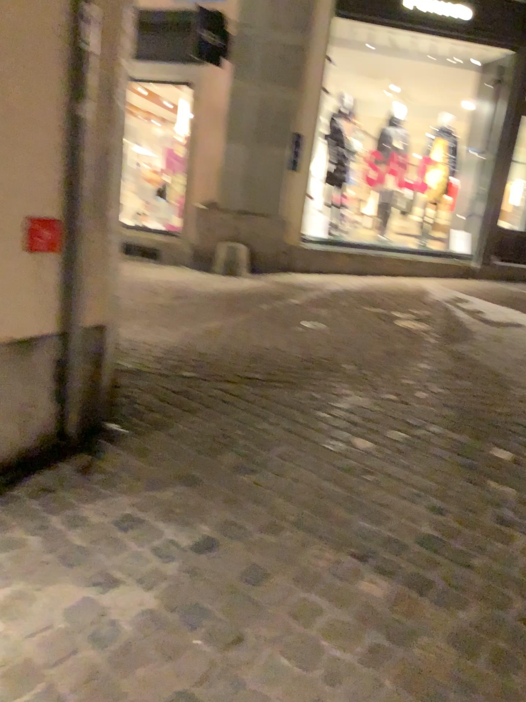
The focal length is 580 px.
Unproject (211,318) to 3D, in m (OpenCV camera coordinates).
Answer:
(-0.39, -0.19, 4.45)

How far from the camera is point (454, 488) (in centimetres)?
220

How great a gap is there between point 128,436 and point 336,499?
2.94 ft

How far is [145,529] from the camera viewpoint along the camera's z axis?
6.10 feet

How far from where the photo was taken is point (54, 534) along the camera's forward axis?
180cm

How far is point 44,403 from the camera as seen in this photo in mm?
2297

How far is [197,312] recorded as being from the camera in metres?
4.62

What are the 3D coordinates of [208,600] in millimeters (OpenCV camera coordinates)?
(-148, 709, 1605)

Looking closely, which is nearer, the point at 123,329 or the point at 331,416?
the point at 331,416

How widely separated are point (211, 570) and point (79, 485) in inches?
24.6

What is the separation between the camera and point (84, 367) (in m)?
2.44

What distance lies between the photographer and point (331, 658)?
146 centimetres

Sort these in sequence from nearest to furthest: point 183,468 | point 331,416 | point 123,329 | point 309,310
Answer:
point 183,468
point 331,416
point 123,329
point 309,310

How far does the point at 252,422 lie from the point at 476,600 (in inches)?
47.4

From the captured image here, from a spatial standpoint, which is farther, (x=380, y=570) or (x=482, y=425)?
(x=482, y=425)

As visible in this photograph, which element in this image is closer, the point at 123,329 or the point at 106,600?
the point at 106,600

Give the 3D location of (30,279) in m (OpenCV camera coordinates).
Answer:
(-0.84, -0.23, 2.12)

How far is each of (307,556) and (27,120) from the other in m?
1.68

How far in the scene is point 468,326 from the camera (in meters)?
4.79

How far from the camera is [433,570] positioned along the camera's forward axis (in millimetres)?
1762

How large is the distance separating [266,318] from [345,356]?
1.07 metres

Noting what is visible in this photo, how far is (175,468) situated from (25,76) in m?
1.44

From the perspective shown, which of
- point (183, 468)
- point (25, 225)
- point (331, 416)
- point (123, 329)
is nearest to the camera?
point (25, 225)
